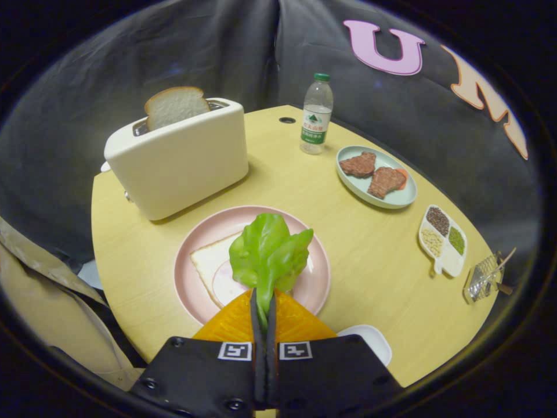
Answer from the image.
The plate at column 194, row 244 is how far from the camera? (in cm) Approx. 24.8 cm.
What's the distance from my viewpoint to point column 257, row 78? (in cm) Approx. 62.5 cm.
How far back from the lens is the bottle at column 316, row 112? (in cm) Approx. 33.8 cm.
